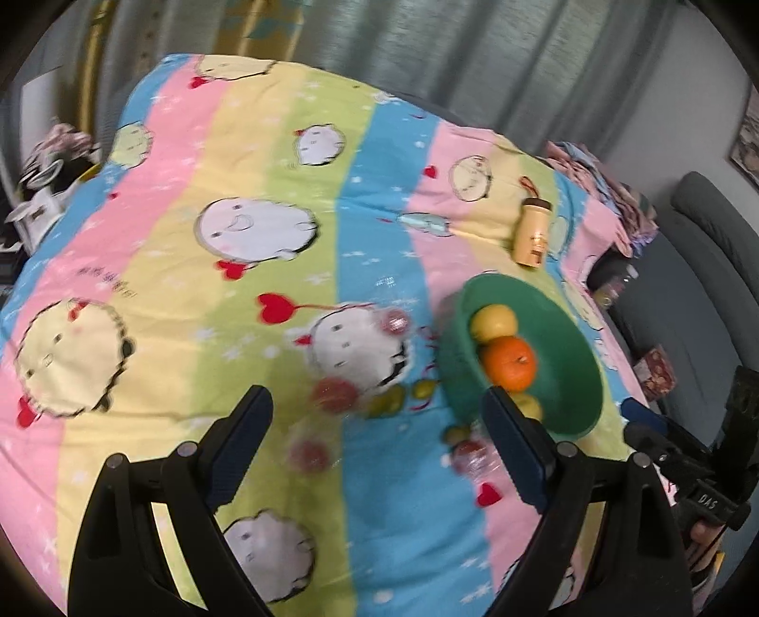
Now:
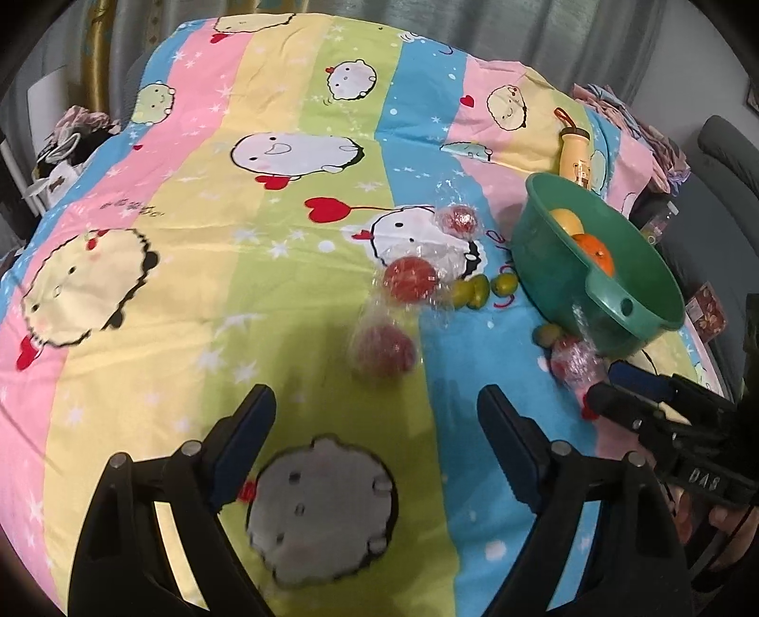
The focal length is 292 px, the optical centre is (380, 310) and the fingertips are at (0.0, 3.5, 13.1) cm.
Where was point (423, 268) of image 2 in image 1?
[345, 389]
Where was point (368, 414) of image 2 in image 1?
[297, 498]
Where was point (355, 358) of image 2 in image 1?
[287, 460]
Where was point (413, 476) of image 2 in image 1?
[328, 541]
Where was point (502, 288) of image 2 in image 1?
[419, 394]
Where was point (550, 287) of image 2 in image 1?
[462, 394]
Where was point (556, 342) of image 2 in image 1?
[459, 445]
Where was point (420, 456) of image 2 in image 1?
[333, 528]
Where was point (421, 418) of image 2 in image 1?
[336, 503]
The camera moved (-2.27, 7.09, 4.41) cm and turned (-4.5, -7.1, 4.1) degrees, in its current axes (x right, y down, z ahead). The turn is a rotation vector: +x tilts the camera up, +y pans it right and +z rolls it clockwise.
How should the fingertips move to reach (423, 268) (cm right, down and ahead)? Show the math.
Match in image 1: (345, 389)
Lens distortion: small
Corrected for the turn = (345, 389) rotated by (4.5, 7.1, -4.1) degrees = (386, 365)
Parallax in y = 365 − 268 = 97 px
Pixels from centre = 365 − 310 = 55 px
Depth = (focal length × move down − pixels from centre × move ahead) / parallax = (292 × 7.09 − 55 × 4.41) / 97 = (2070.28 − 242.55) / 97 = 1827.73 / 97 = 18.8 cm
Right of the camera = (x − centre x) × depth / focal length = (423 − 380) × 18.8 / 292 = 2.8 cm
Down from the camera = (y − centre y) × depth / focal length = (268 − 310) × 18.8 / 292 = -2.7 cm
From the fingertips = (right, down, depth) − fingertips = (2.8, -2.7, 18.8) − (0.0, 3.5, 13.1) = (2.8, -6.2, 5.7) cm
If I closed now, would that point be between the fingertips? no
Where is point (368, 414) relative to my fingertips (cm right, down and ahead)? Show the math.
Match in image 1: (297, 498)
Lens distortion: too large to triangulate
Estimated depth ≈ 14.4 cm
Right of the camera ≈ -0.6 cm
Down from the camera ≈ 5.4 cm
From the fingertips = (right, down, depth) − fingertips = (-0.6, 5.4, 14.4) − (0.0, 3.5, 13.1) = (-0.6, 1.9, 1.3) cm
If I closed now, would that point be between the fingertips? no
